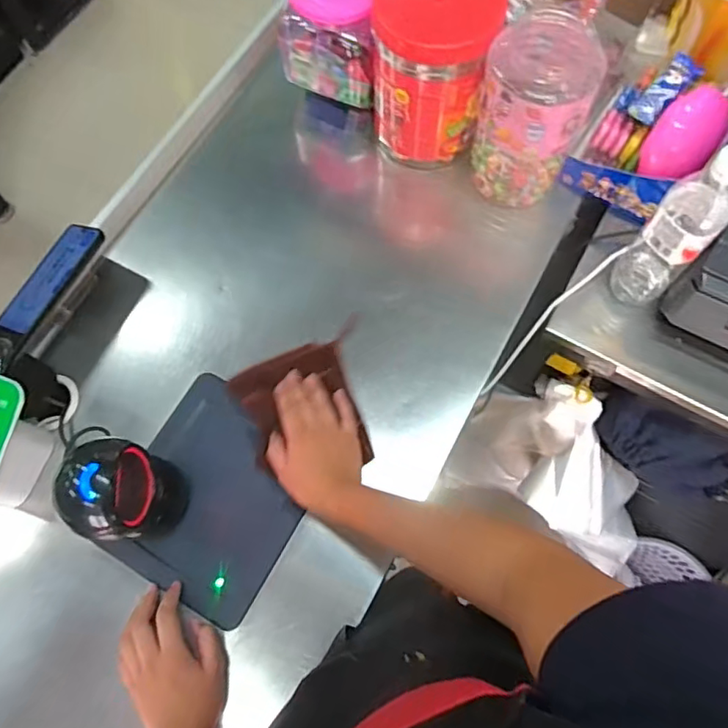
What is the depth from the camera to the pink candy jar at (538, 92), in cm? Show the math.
Edges: (560, 2), (520, 207)
Actual span across the line of sight ≈ 25.6 cm
Apparent span = √((560 − 520)² + (207 − 2)²) = 209 px
Focal length ≈ 560 px
Distance = focal length × actual span ÷ apparent span = 560 × 25.6 ÷ 209 = 68.6 cm
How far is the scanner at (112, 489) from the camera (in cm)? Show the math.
Edges: (53, 490), (188, 491)
Actual span across the line of sight ≈ 13.8 cm
Apparent span = √((188 − 53)² + (491 − 490)²) = 135 px
Distance = focal length × actual span ÷ apparent span = 560 × 13.8 ÷ 135 = 57.2 cm
